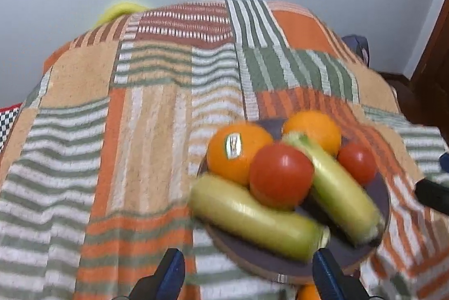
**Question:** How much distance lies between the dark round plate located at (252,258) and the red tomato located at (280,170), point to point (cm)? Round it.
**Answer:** My estimate is 7 cm.

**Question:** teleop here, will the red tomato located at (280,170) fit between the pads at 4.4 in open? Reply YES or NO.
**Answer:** YES

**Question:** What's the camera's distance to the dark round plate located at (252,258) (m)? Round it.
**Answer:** Its depth is about 0.20 m.

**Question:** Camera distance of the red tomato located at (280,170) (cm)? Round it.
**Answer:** 17 cm from the camera.

